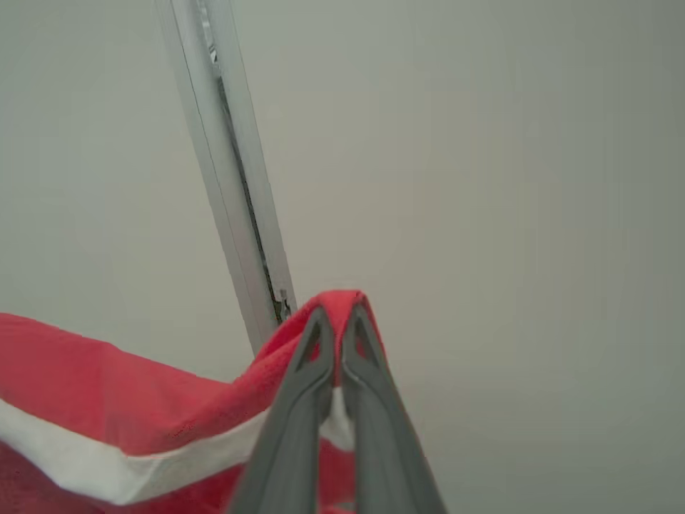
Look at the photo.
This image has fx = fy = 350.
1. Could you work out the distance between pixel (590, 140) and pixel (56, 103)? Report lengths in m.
It's about 0.517 m.
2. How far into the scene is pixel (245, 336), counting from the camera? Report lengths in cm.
Maybe 40.3 cm.
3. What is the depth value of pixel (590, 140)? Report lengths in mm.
Approximately 252 mm.
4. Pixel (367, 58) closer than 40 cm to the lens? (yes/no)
yes
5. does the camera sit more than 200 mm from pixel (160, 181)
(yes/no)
yes
